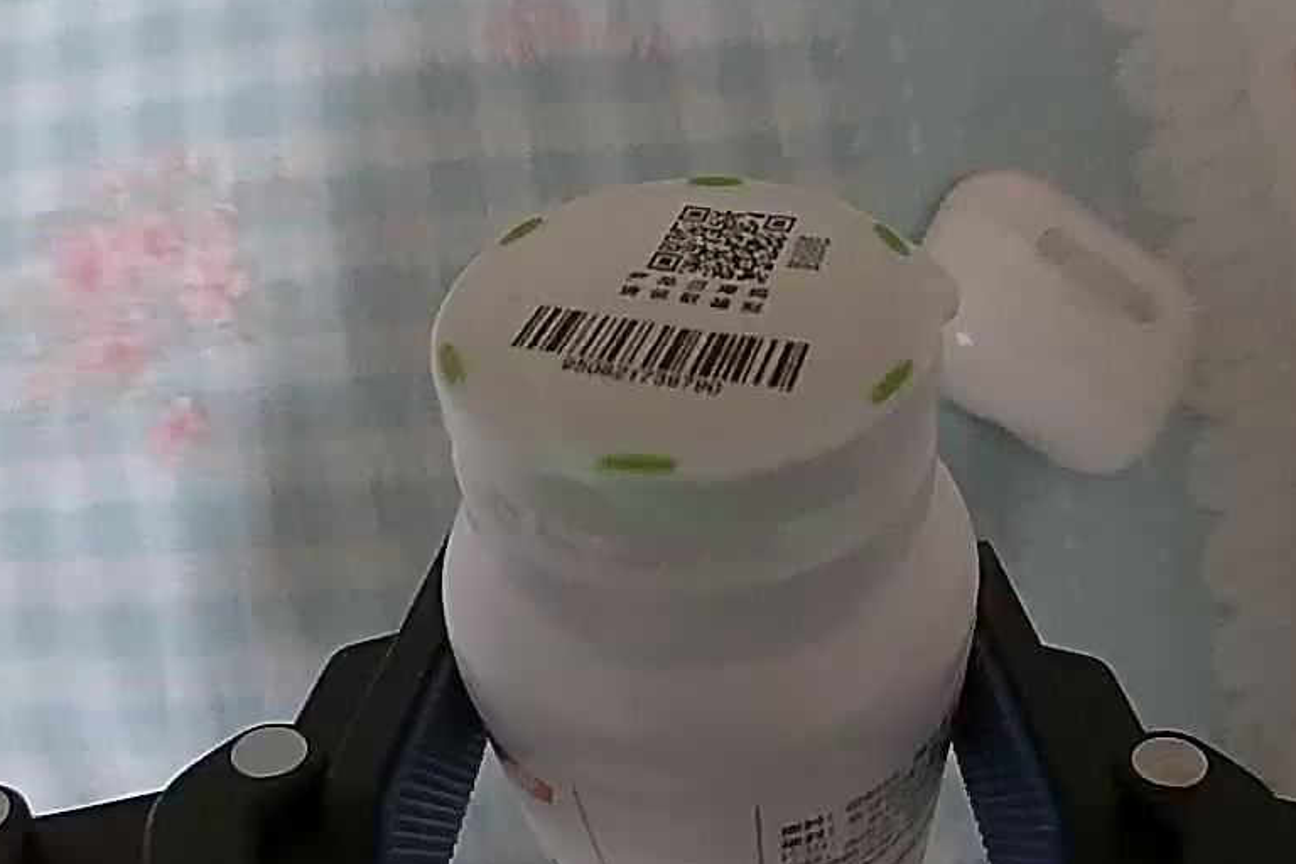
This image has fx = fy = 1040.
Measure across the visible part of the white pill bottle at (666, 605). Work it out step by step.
Actual size ≈ 4.7 cm
Endpoints: (447, 615), (976, 592)
Size in pixels = √((976 - 447)² + (615 - 592)²) = 529 px
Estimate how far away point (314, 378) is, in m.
0.146
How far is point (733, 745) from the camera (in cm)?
7.9
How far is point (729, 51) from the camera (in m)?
0.166
